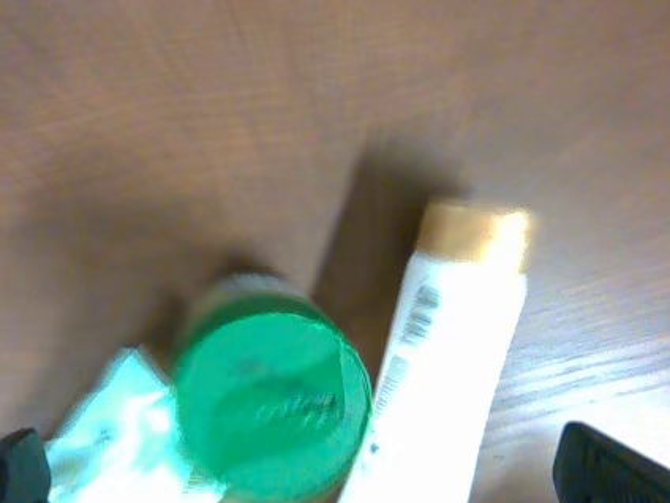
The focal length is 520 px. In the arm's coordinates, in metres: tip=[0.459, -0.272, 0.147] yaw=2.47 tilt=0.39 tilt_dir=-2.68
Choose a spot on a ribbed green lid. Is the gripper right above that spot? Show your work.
Ribbed green lid: at (269, 377)
Where the gripper would land: (265, 359)
Offset right in the image ≈ 0.001 m
Offset up in the image ≈ -0.007 m
Image right, in the arm's axes = (cos(yaw), sin(yaw)) = (cos(2.47), sin(2.47)) = (-0.783, 0.622)
Image up, in the arm's axes = (-sin(yaw), cos(yaw)) = (-0.622, -0.783)
Move = offset right × image right + offset up × image up = 0.001 × (-0.783, 0.622) + (-0.007) × (-0.622, -0.783) = (0.004, 0.006) m
New position = tip + move = (0.459, -0.272) + (0.004, 0.006) = (0.463, -0.266) m
Distance to move = √(0.004² + 0.006²) = 0.007 m
Lined up (within 0.02 m)? 0.007 < 0.02, so yes
